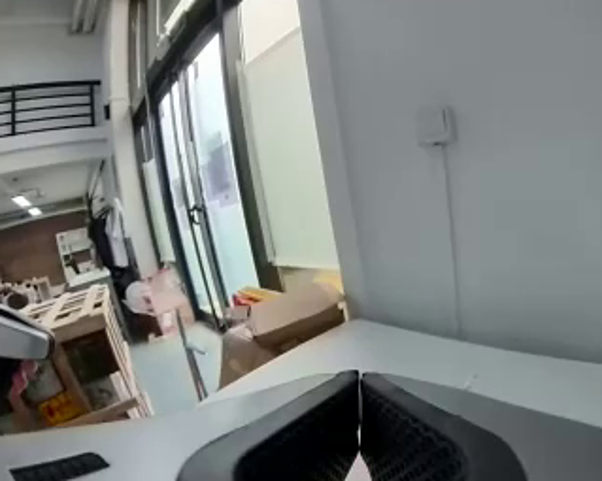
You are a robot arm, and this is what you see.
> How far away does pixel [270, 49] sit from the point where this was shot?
About 137.3 cm
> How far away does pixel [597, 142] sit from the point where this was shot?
About 33.0 cm
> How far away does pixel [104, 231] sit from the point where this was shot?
About 322.6 cm
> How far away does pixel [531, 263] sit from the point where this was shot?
About 47.5 cm
